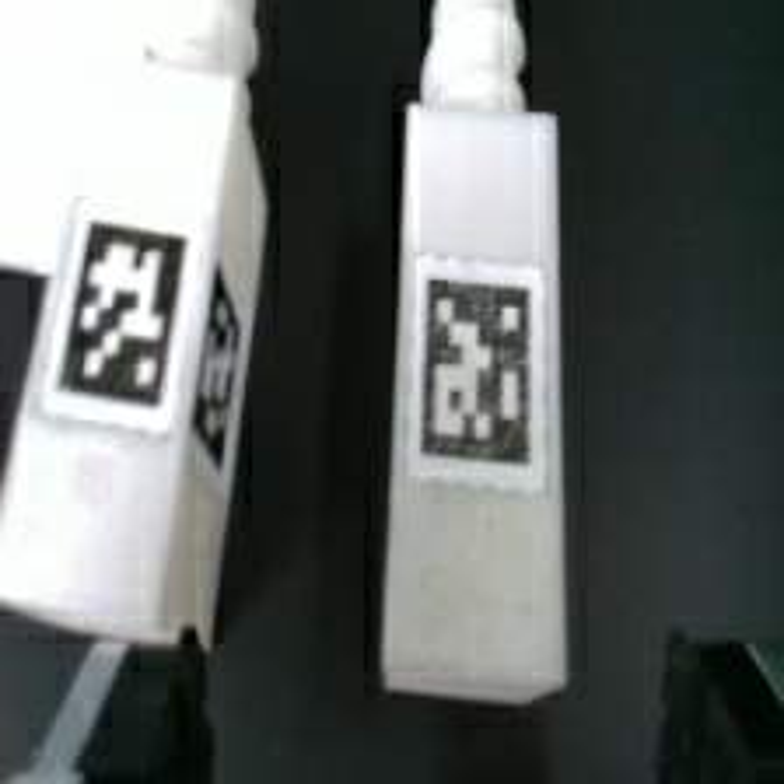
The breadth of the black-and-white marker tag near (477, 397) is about 23 mm.
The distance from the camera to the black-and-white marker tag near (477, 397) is 98 mm.
